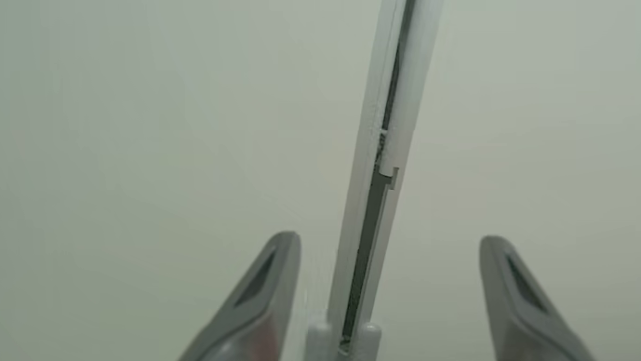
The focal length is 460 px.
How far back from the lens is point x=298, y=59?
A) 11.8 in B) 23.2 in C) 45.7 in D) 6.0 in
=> B) 23.2 in
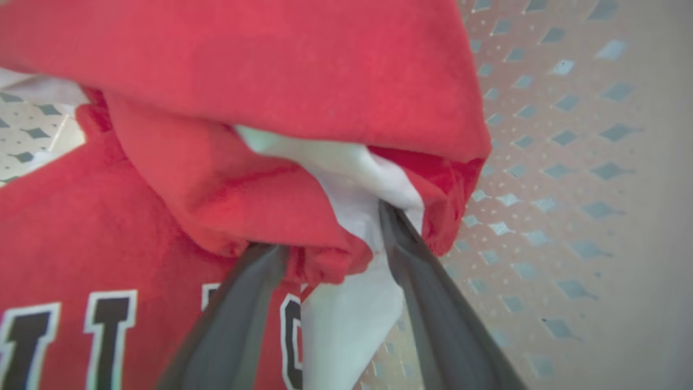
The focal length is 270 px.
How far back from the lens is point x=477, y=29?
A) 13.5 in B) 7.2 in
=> B) 7.2 in
